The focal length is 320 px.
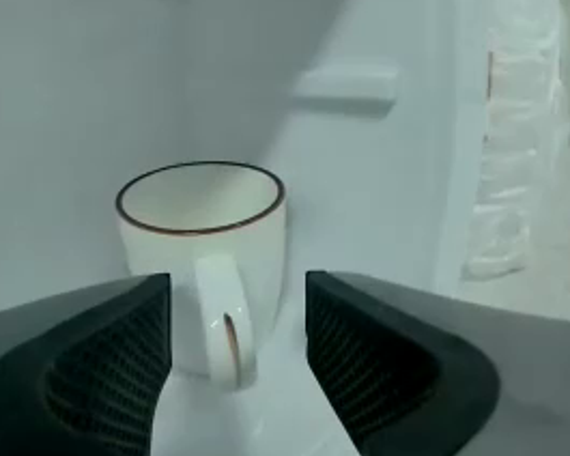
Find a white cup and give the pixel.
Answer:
[198, 229]

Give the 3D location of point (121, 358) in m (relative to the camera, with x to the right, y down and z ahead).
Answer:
(-0.038, 0.034, 0.076)

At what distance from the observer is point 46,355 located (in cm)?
5.3

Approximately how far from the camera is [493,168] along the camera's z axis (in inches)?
13.25

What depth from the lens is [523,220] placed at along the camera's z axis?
362 millimetres

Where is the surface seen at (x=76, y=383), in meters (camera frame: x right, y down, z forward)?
(-0.040, 0.034, 0.059)

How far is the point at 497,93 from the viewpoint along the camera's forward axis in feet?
1.004

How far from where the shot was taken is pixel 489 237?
365mm

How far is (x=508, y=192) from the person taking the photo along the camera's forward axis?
34.8 cm

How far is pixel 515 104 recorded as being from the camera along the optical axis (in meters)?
0.310

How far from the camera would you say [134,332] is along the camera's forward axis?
8.0 cm
